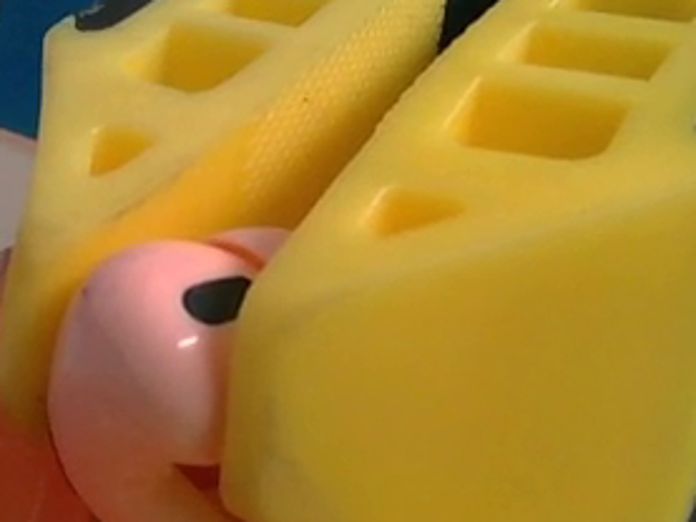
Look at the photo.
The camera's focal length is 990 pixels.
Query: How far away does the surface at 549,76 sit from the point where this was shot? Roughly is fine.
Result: About 8 cm.
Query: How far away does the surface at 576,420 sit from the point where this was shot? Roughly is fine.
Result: About 6 cm.
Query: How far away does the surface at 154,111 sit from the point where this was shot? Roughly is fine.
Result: About 8 cm.
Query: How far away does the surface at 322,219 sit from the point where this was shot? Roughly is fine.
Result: About 6 cm.
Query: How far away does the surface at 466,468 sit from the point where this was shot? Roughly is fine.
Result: About 6 cm.
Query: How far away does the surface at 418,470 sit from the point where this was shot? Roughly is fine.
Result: About 6 cm.
